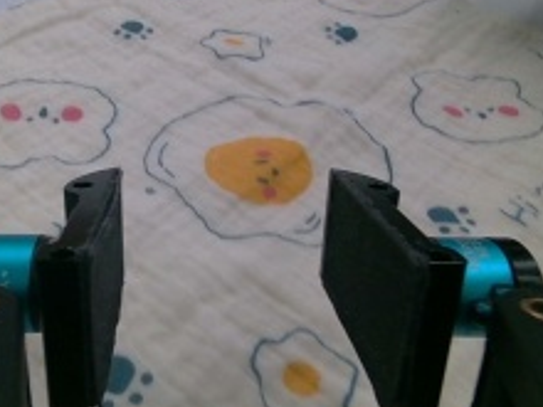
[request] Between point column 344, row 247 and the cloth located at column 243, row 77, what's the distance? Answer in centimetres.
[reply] 14.9 cm
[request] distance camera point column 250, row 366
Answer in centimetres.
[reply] 14.6 cm
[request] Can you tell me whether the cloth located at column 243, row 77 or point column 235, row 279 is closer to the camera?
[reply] Point column 235, row 279
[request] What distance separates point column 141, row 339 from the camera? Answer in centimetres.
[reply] 14.4 cm
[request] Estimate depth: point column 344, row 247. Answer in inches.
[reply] 3.9 in
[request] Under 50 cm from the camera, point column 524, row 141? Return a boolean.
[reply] True
